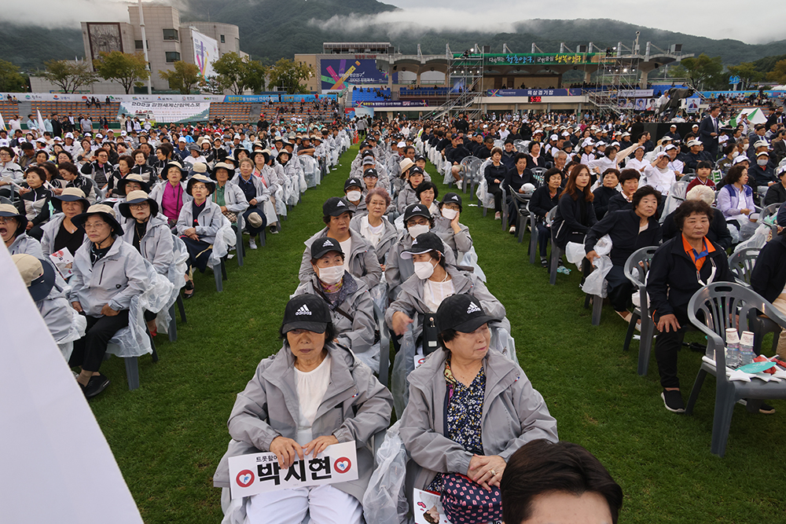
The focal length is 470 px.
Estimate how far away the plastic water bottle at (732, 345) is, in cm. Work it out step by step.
Opposite edges: (732, 328), (732, 368)
Physical span ≈ 28.0 cm
Span in pixels = 368 - 328 = 40 px
Distance = focal length × physical span / span in pixels = 470 × 28.0 / 40 = 329.0 cm
